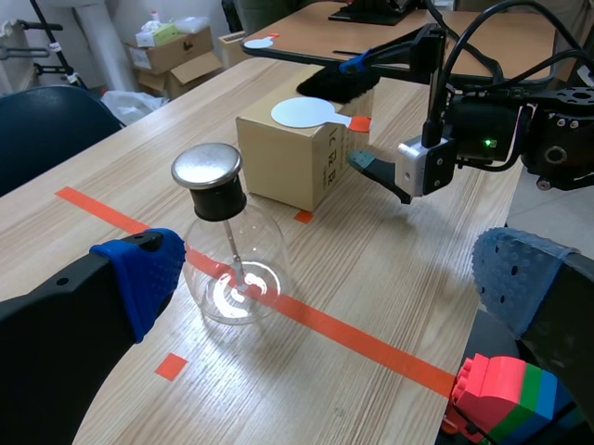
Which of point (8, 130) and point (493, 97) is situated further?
point (8, 130)

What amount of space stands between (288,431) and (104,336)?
0.223 m

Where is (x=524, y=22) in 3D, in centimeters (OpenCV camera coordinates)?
(52.1, -48.2, 83.5)

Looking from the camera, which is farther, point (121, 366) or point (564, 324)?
point (121, 366)

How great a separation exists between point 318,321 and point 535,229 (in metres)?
1.368

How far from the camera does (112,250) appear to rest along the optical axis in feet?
0.280

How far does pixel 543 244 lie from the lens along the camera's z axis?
0.275 feet

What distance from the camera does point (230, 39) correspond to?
6.044 feet

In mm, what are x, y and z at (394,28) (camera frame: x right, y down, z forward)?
(225, -478, 854)

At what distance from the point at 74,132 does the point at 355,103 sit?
0.465 m

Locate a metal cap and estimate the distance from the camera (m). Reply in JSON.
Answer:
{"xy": [206, 166], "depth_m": 0.246}

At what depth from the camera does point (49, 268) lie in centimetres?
38.5

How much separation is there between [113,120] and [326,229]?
1.518 feet

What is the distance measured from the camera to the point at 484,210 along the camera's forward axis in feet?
1.369

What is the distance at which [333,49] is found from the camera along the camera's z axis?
781mm

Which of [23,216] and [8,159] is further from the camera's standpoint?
[8,159]

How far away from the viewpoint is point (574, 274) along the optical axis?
74mm

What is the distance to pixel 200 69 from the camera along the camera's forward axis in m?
2.097
